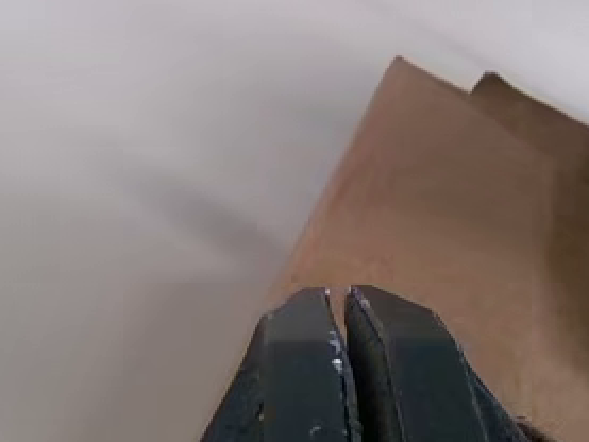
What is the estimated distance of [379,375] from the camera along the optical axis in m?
0.072

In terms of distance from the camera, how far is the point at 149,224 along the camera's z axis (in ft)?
0.648

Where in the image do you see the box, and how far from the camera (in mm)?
(579, 273), 130 mm

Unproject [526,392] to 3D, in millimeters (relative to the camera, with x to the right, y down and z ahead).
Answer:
(31, 23, 112)

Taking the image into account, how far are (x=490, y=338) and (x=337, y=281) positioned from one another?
0.90 inches

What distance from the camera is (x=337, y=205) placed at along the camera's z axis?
0.126 meters

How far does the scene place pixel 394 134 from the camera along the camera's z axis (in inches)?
5.62

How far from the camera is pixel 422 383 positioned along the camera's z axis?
7.0cm

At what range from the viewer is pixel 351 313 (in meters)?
0.086

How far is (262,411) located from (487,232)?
0.071 m

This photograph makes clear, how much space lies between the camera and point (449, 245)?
125 millimetres

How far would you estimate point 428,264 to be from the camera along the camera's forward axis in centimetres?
12.2

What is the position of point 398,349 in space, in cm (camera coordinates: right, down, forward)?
(0.9, 1.1, 7.5)
